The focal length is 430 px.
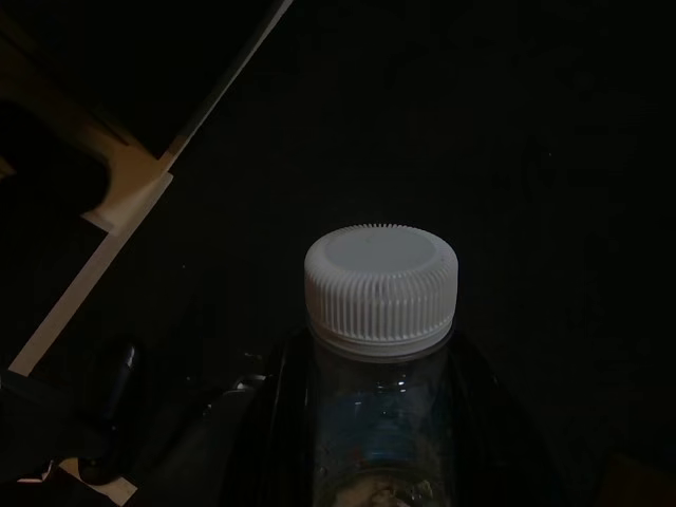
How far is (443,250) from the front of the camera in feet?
0.24

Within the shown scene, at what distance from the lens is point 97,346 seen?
0.54 metres

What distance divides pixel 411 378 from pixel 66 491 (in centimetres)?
61.4

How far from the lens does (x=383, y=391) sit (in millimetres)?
73

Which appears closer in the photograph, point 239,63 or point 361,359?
point 361,359

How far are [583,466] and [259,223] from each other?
493 mm

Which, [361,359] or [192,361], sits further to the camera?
[192,361]

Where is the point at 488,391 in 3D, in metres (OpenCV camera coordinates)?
(0.025, 0.024, 0.070)

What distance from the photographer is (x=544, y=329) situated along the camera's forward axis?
528 millimetres

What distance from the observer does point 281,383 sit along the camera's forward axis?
0.235 ft

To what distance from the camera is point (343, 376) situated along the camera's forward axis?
7.3cm

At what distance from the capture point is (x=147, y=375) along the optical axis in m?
0.53

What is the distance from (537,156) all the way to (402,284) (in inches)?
23.41

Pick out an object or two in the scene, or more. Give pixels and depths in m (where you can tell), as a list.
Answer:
- clear bottle (375, 421)
- ribbed white cap (381, 286): 0.066 m

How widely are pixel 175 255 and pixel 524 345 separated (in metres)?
0.46

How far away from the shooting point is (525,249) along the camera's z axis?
0.55 meters

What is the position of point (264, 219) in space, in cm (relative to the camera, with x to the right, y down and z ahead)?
(-9.8, -3.7, 56.5)
